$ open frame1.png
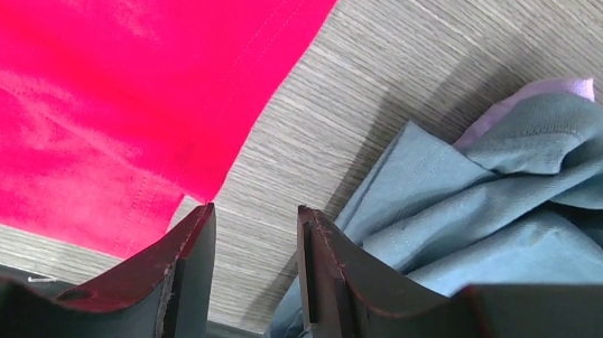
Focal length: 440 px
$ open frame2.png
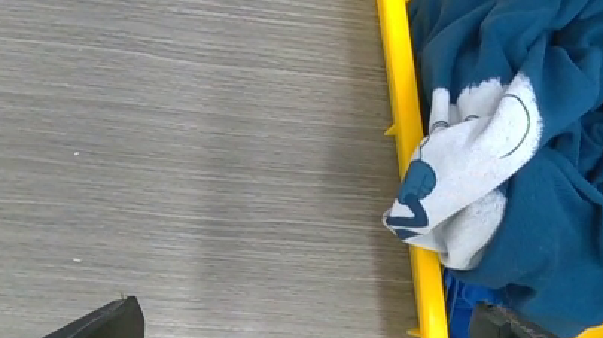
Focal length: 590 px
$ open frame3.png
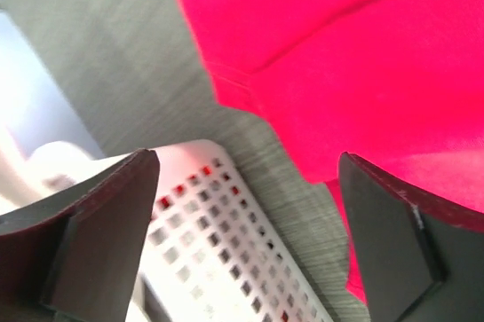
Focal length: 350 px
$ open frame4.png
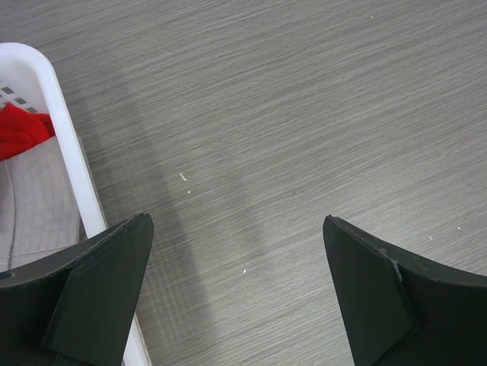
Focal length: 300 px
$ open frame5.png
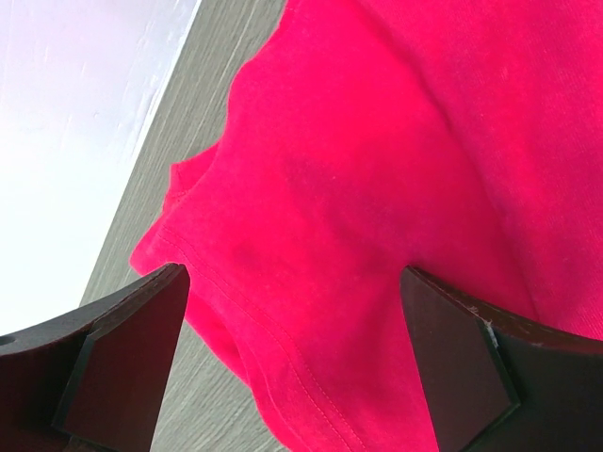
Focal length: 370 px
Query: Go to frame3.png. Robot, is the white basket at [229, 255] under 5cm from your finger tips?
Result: No.
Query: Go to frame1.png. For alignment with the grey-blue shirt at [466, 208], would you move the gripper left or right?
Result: Pretty sure it's right.
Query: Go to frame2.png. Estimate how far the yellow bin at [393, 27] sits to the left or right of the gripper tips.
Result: Roughly 4.3cm to the right for the yellow bin at [393, 27].
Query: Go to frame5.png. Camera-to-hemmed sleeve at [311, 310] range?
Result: About 17.1cm from the camera.
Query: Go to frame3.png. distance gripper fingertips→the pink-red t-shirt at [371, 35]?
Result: 8.1cm, roughly.
